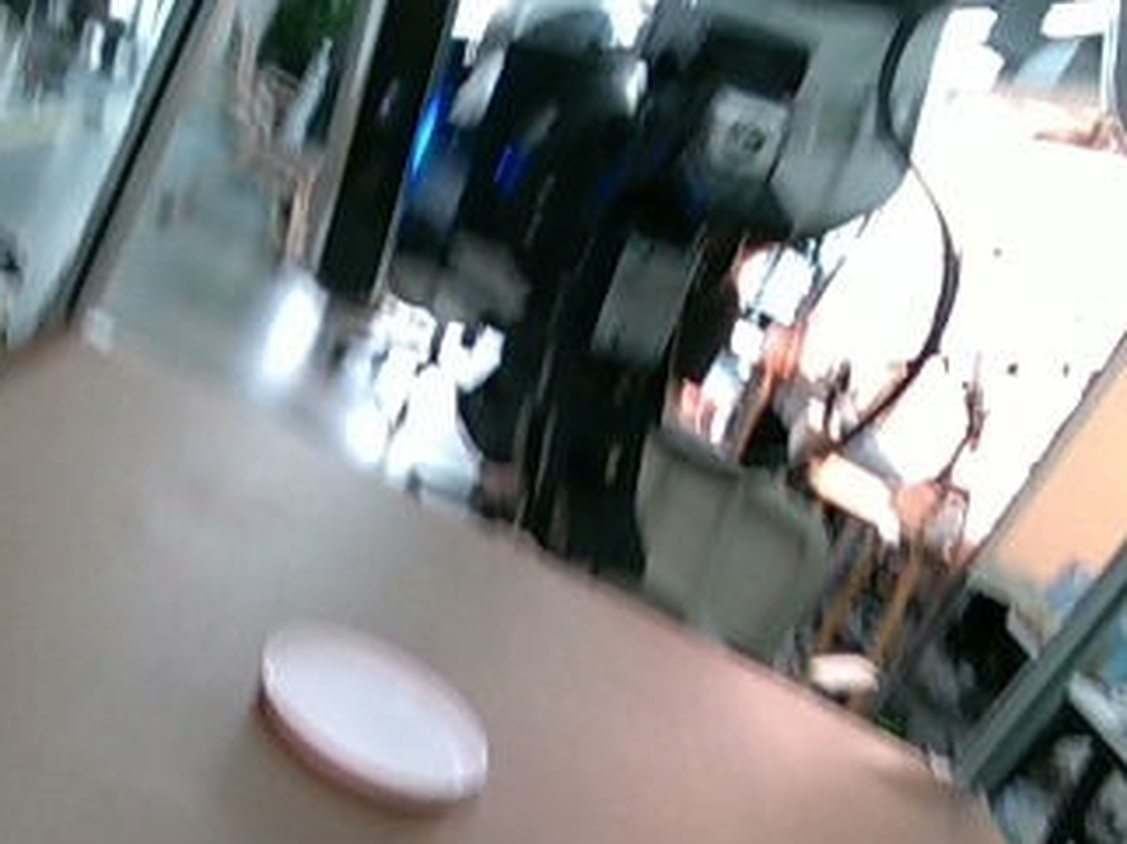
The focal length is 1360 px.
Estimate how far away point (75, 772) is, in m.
0.819
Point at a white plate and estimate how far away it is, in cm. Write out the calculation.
Pixel: (355, 705)
Endpoints: (264, 664), (483, 774)
Size in pixels = √((483 - 264)² + (774 - 664)²) = 245 px
Real size ≈ 18.6 cm
Depth = focal length · real size / size in pixels = 1360 · 18.6 / 245 = 103.2 cm
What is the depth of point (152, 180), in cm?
144.8
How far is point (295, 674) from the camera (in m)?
1.025
